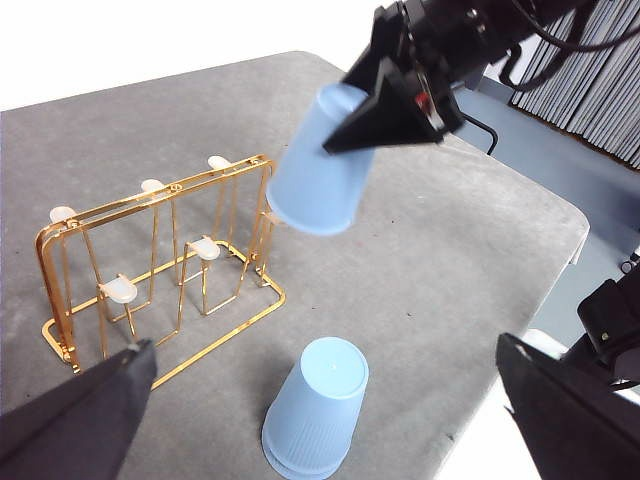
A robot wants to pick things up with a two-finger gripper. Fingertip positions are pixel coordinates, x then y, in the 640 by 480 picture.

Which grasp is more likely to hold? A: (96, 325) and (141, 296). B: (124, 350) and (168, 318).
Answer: A

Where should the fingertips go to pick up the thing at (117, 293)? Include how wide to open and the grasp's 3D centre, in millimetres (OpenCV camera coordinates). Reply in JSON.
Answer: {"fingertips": [[86, 335], [149, 286]], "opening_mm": 63, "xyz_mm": [-167, 56, 368]}

